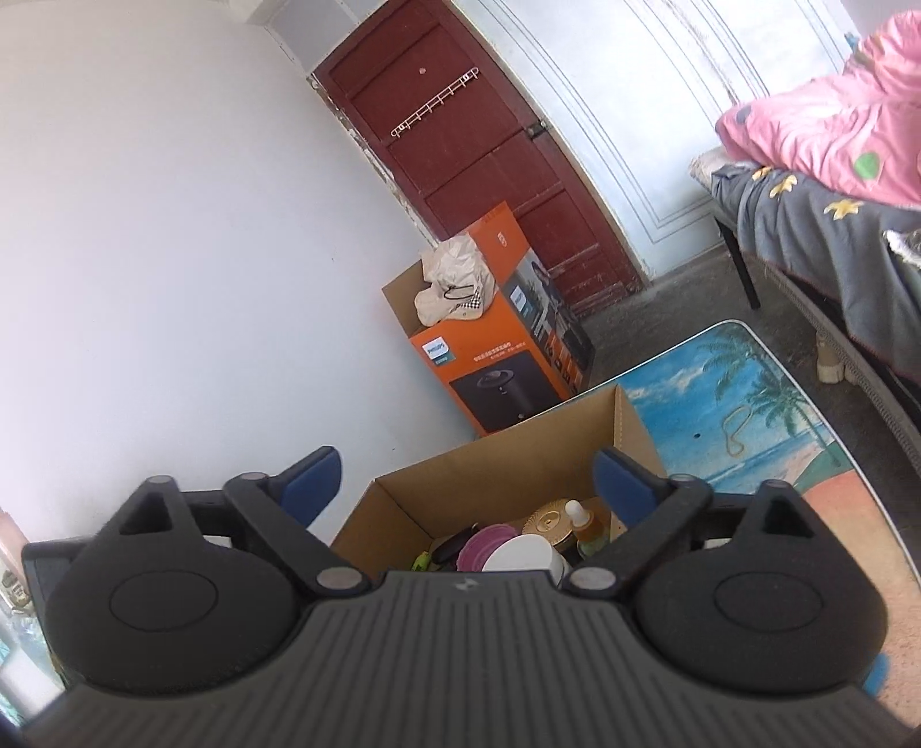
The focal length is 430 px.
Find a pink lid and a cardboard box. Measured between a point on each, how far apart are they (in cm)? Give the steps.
Pink lid: at (478, 546), depth ≈ 42.3 cm
Cardboard box: at (510, 365), depth ≈ 146.6 cm
Offset across the image ≈ 21.5 cm
Depth offset = 146.6 − 42.3 = 104.3 cm
Total distance = √(offset across the image² + depth offset²) = √(21.5² + 104.3²) = 106.5 cm
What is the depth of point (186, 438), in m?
0.868
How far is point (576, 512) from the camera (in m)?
0.274
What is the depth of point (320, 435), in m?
1.200
